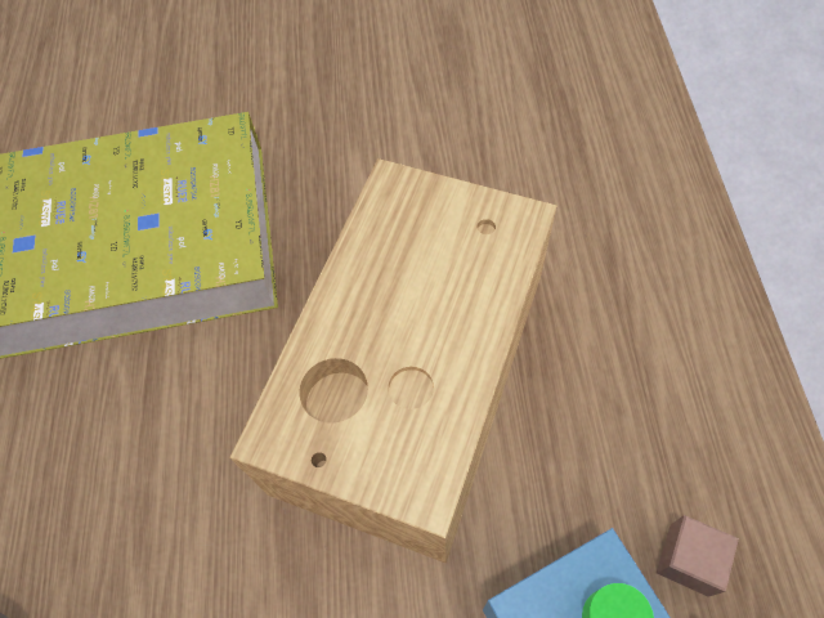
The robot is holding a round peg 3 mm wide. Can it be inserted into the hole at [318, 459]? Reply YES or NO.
YES
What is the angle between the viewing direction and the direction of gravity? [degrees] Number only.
28
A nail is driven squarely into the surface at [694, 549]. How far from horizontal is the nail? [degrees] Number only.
90
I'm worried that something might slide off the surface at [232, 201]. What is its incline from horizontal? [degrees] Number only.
0
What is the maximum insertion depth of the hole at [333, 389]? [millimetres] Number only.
17
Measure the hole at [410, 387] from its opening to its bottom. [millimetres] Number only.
4
